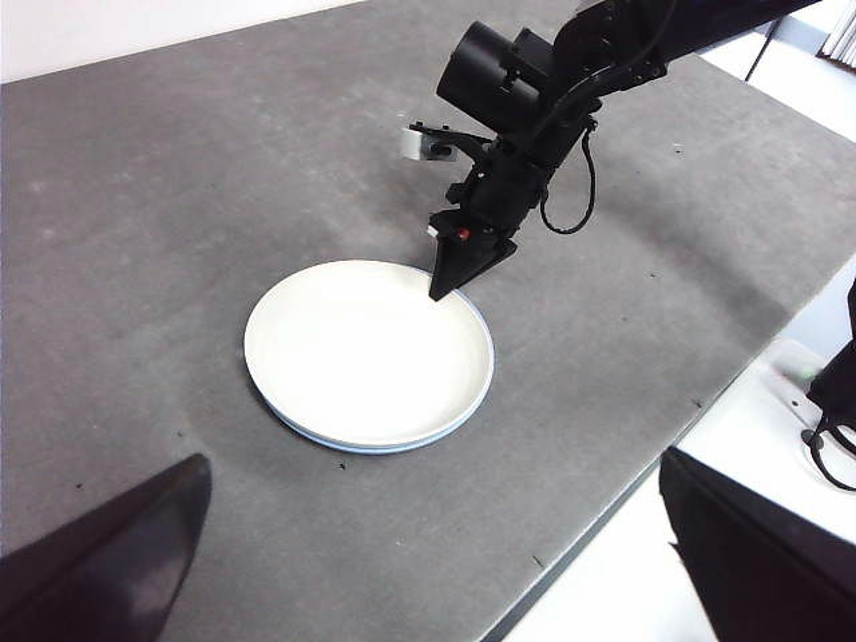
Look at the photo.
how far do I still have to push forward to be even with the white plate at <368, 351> Roughly 380 millimetres.
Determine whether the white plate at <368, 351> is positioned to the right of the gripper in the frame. No.
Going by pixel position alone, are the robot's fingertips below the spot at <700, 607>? No.
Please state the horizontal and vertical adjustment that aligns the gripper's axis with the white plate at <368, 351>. Left: 62 millimetres; down: 138 millimetres.
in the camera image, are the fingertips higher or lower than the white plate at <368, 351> Lower.
